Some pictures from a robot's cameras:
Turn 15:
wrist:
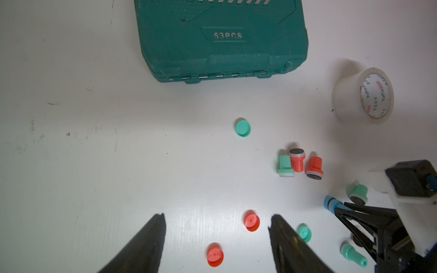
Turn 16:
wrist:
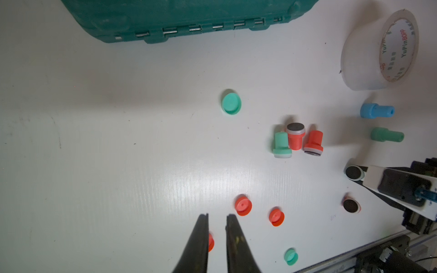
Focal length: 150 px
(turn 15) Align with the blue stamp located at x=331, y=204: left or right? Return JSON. {"answer": "right"}
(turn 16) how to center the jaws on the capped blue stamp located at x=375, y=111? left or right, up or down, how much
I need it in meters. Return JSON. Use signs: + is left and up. {"left_m": -0.276, "up_m": 0.005}
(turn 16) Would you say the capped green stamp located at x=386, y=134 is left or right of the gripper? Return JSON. {"answer": "right"}
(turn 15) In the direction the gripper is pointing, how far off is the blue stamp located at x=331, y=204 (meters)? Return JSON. {"answer_m": 0.138}
